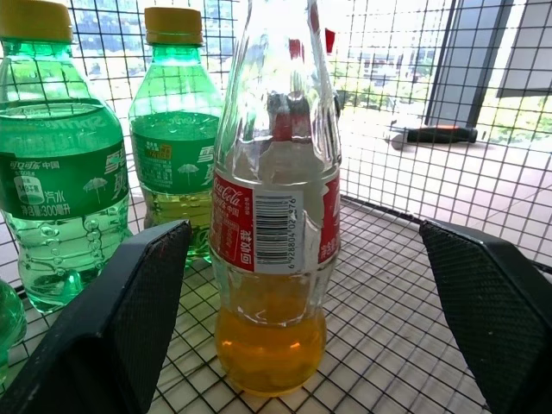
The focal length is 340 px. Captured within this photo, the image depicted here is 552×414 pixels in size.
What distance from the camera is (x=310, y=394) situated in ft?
0.526

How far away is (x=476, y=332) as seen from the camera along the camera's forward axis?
0.241 ft

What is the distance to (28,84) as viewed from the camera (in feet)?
0.469

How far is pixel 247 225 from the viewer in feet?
0.407

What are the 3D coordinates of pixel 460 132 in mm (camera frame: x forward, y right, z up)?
(544, 296, 121)

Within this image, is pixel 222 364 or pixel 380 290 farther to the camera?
pixel 380 290

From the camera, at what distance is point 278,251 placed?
0.125 metres

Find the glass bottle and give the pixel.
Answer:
[276, 215]

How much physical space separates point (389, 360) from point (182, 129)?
16.5cm

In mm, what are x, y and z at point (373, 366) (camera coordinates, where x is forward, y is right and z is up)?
(175, 51, -82)

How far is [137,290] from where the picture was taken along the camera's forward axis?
64 millimetres

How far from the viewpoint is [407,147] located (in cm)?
52.5

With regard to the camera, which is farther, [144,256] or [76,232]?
[76,232]

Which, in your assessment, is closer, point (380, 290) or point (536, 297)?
point (536, 297)

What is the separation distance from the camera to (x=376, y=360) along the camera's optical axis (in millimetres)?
178

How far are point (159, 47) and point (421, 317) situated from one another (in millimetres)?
217

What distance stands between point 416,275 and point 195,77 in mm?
197
